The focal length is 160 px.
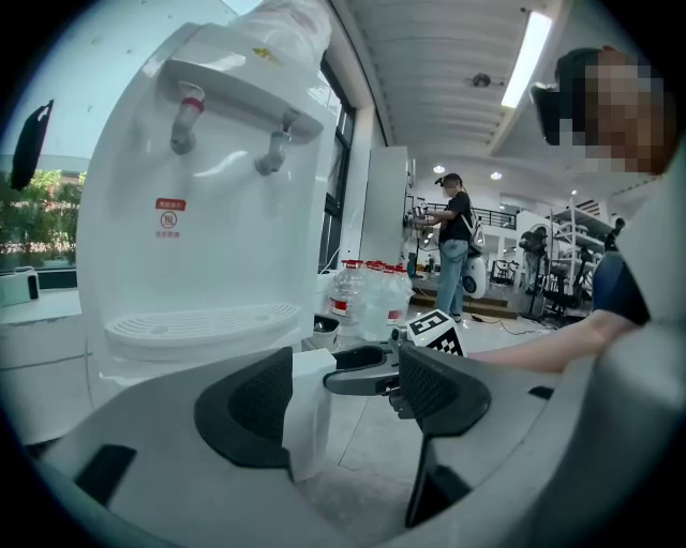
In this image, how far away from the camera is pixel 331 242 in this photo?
1827 millimetres

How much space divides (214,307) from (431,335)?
10.78 inches

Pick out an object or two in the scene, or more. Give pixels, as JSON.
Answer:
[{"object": "person", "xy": [452, 241]}]

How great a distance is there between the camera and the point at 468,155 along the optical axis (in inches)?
82.89

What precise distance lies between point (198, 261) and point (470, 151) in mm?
3768

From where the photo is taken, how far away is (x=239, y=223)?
0.18 meters

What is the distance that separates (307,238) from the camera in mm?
231

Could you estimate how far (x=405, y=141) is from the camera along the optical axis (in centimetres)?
251.2

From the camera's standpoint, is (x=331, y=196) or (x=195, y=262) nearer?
(x=195, y=262)

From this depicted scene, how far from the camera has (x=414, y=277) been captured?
3.24 m

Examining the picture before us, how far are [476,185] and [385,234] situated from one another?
17.211 ft

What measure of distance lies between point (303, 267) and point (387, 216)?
5.124ft

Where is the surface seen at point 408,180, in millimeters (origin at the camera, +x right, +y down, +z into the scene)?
(704, -1044, 1615)

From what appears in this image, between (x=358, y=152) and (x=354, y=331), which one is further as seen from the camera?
(x=358, y=152)

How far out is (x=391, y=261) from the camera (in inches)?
63.03

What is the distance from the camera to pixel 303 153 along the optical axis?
20.7 centimetres

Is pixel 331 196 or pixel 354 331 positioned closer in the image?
pixel 354 331

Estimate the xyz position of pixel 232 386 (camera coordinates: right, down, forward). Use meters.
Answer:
(-0.043, 0.043, 0.046)
